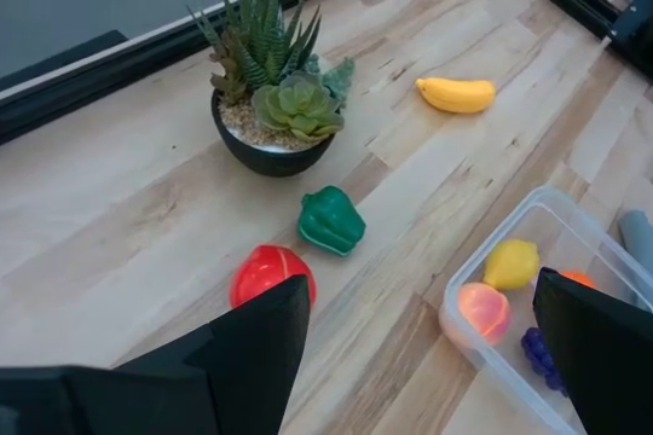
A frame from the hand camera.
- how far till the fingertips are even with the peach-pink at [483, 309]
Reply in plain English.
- Measured along the approach axis, the fingertips are short of the peach-pink at [483, 309] by 167 mm.
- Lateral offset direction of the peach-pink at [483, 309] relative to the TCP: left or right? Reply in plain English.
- Relative to the gripper, the peach-pink at [483, 309] is on the right.
